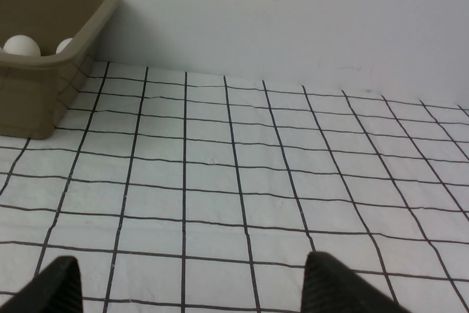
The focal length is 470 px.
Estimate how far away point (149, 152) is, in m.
0.43
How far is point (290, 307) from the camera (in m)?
0.30
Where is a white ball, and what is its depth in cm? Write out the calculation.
Position in the image: (20, 45)
Edges: (5, 43), (38, 46)
Size in the image = √((38 - 5)² + (46 - 43)²) = 33 px
Actual size ≈ 3.5 cm
Depth = focal length × actual size / size in the image = 470 × 3.5 / 33 = 49.8 cm
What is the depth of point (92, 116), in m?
0.48
